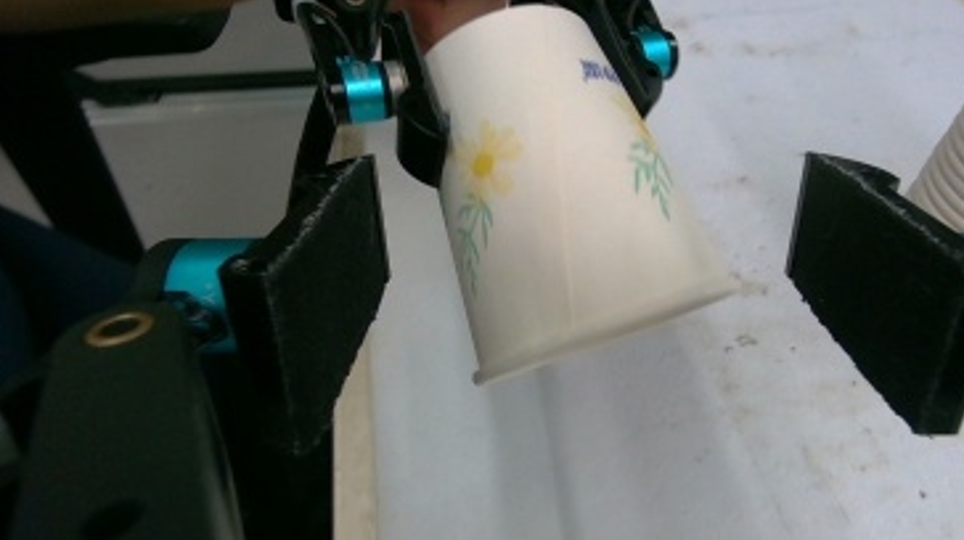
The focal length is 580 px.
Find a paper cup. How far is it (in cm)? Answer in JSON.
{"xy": [583, 255], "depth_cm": 11.4}
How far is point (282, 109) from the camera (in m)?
1.359
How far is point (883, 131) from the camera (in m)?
0.365
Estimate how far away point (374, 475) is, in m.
0.213
